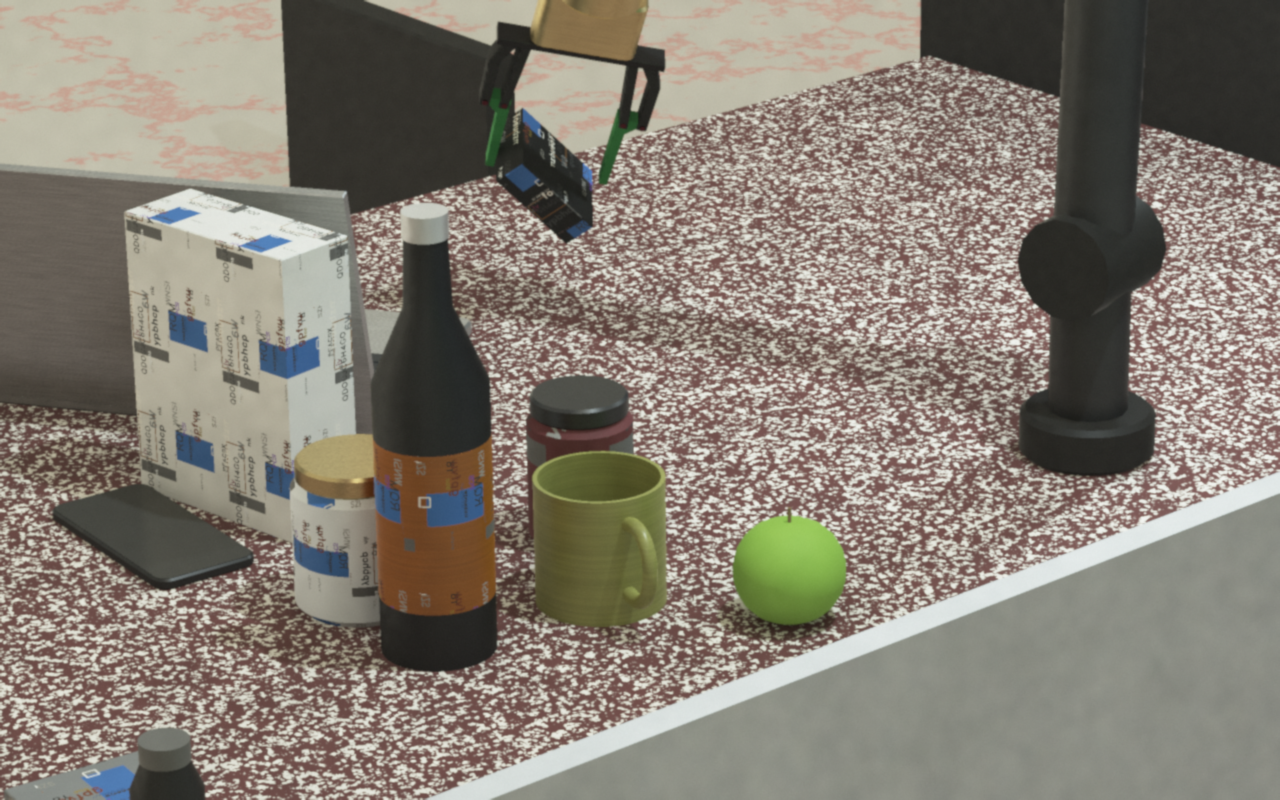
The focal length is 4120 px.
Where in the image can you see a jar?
(336,531)

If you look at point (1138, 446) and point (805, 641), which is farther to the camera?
point (1138, 446)

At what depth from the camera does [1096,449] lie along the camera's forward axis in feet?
9.596

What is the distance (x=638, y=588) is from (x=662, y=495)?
6.3cm

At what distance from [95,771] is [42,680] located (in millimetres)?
192

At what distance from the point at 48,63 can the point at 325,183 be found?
1110 millimetres

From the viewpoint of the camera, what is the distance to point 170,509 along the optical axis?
288.3cm

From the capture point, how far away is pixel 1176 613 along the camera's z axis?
2.232m

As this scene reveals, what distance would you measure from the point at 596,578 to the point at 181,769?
17.26 inches

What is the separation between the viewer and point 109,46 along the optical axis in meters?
6.963

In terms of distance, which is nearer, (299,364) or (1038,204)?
(299,364)

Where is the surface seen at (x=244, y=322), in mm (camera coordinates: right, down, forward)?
(-270, -53, 2810)

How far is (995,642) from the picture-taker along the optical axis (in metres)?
2.141

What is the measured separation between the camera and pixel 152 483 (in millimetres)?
2929

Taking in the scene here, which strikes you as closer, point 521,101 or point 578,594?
point 578,594

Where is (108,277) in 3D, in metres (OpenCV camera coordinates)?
(-0.386, -0.089, 2.991)

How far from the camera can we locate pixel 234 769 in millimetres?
2530

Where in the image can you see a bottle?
(433, 469)

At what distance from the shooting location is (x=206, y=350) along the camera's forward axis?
9.336 ft
